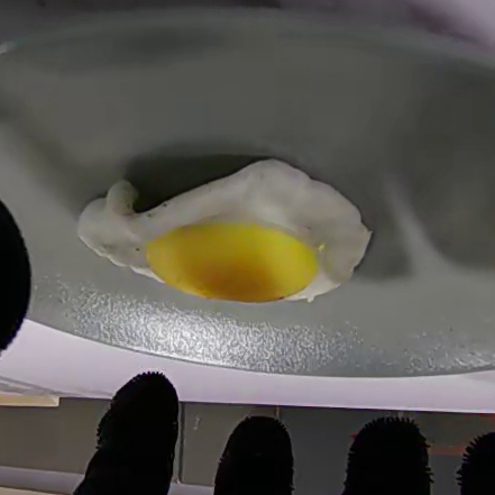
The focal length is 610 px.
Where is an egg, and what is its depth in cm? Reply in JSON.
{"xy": [255, 239], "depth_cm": 14.7}
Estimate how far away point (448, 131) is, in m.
0.096
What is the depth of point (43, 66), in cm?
9.3
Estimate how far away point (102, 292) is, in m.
0.187
